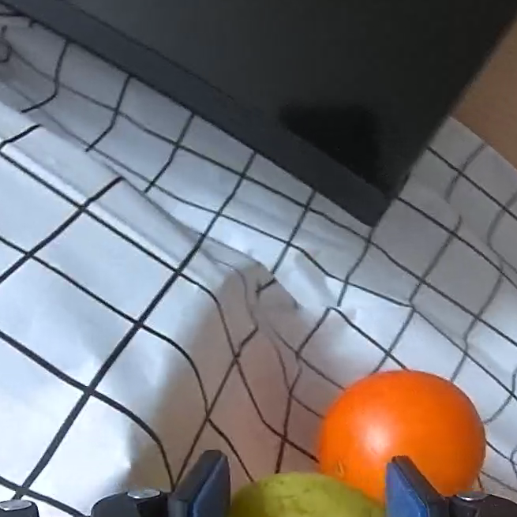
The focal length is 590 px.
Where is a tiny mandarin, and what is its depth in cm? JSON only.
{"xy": [410, 413], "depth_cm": 23.7}
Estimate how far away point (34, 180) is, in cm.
21.9
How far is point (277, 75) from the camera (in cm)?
27.4
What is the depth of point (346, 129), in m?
0.283
